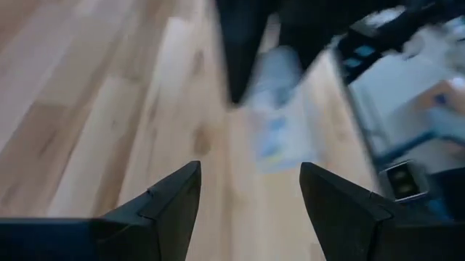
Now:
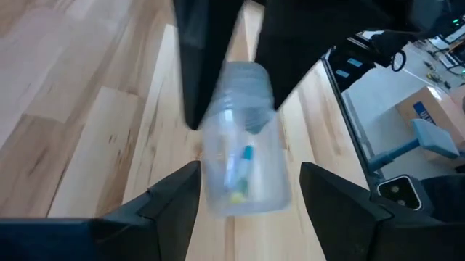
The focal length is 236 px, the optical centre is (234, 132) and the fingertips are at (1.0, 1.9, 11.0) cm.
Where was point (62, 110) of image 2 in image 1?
[70, 97]
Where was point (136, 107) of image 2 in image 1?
[138, 94]
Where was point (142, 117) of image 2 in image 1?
[144, 104]
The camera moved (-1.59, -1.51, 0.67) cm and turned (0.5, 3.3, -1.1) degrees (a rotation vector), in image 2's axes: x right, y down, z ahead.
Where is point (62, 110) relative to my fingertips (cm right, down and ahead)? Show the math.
Match in image 1: (70, 97)
Lens distortion: small
Without the rotation = (70, 97) rotated by (-0.5, -3.3, 1.1) degrees = (50, 94)
Parallax in y = 94 - 110 = -16 px
Pixels from centre = 94 - 132 = -38 px
Depth = (focal length * move down - pixels from centre * move ahead) / parallax = (236 * (-1.51) - (-38) * 0.67) / (-16) = (-356.36 - (-25.46)) / (-16) = -330.9 / (-16) = 20.7 cm
Right of the camera: about -15.3 cm
Down from the camera: about -1.9 cm
Offset = (right, down, depth) - fingertips = (-15.3, -1.9, 20.7) - (1.0, 1.9, 11.0) = (-16.3, -3.8, 9.7) cm
Between the fingers? no
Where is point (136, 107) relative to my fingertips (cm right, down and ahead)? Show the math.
Match in image 1: (138, 94)
Lens distortion: small
Without the rotation = (138, 94) rotated by (-0.5, -3.3, 1.1) degrees = (123, 93)
Parallax in y = 93 - 107 = -14 px
Pixels from centre = 93 - 132 = -39 px
Depth = (focal length * move down - pixels from centre * move ahead) / parallax = (236 * (-1.51) - (-39) * 0.67) / (-14) = (-356.36 - (-26.13)) / (-14) = -330.23 / (-14) = 23.6 cm
Right of the camera = (x - centre x) * depth / focal length = (136 - 234) * 23.6 / 236 = -9.8 cm
Down from the camera = (y - centre y) * depth / focal length = (107 - 132) * 23.6 / 236 = -2.5 cm
Offset = (right, down, depth) - fingertips = (-9.8, -2.5, 23.6) - (1.0, 1.9, 11.0) = (-10.8, -4.4, 12.6) cm
Between the fingers? no
